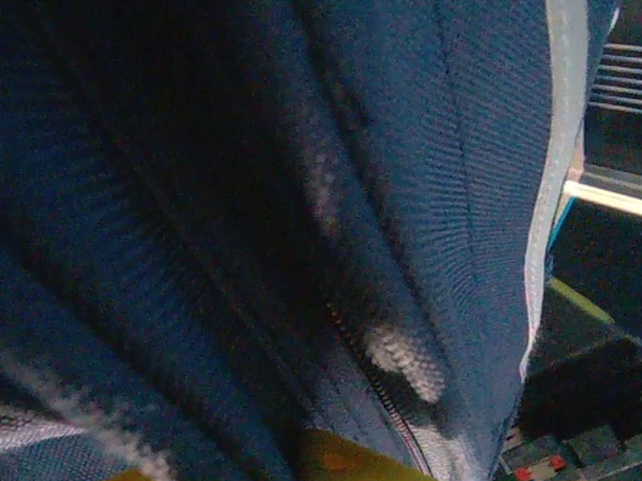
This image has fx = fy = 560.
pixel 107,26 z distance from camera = 0.065 meters.
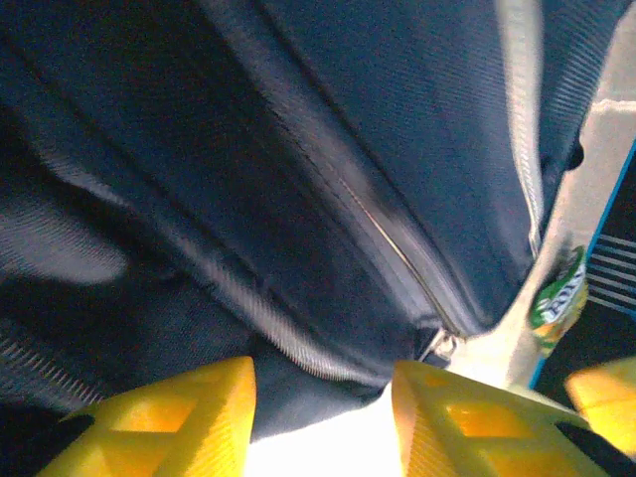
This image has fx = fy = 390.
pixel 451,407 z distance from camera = 0.069 meters.
